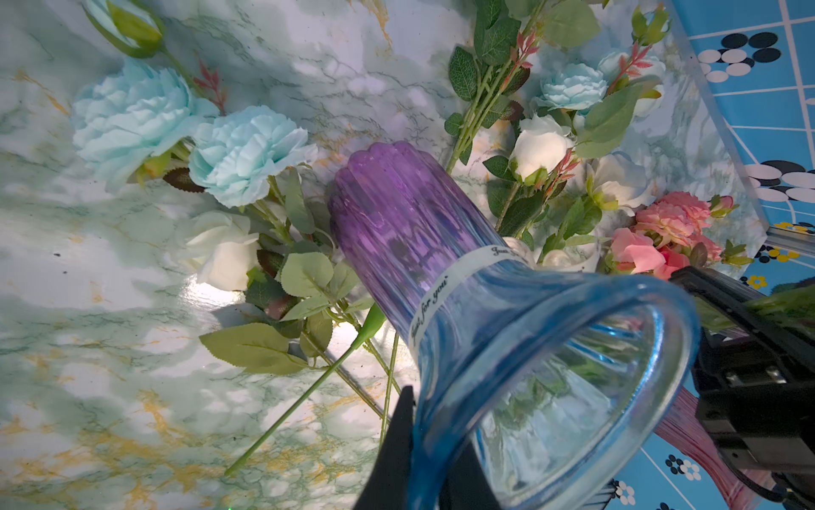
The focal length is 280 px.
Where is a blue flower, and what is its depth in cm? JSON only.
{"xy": [253, 142], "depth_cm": 17.3}
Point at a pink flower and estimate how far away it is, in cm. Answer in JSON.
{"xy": [635, 252], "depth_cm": 39.3}
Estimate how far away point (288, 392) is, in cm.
29.5
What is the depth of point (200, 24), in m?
0.18
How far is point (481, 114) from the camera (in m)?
0.28
